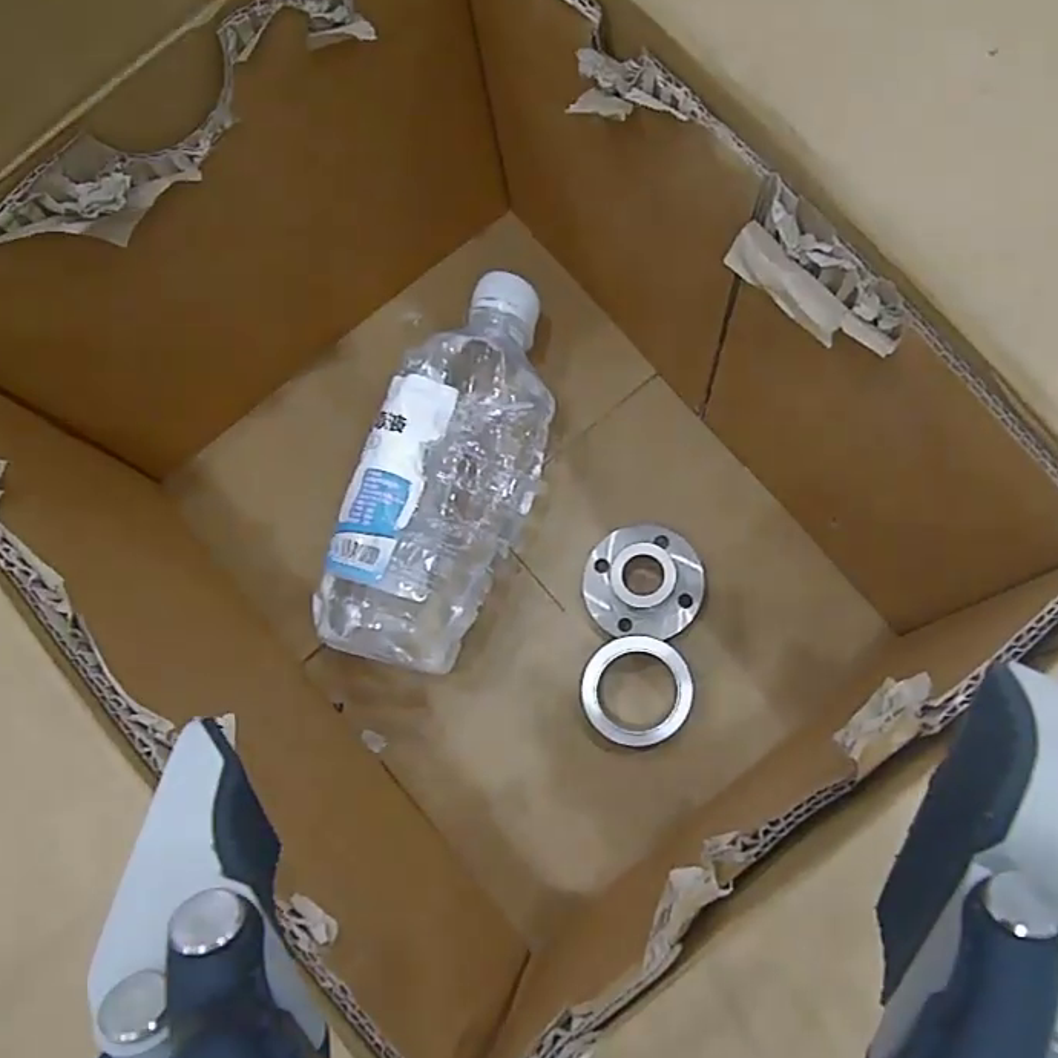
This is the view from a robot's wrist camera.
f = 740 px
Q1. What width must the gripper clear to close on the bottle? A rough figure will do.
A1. roughly 7cm

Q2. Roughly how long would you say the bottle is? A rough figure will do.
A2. roughly 18cm

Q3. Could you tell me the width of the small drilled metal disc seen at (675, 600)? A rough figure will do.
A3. roughly 6cm

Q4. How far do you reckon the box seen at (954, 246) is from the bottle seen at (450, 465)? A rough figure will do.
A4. roughly 21cm

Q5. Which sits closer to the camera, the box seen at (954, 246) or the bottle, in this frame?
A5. the box

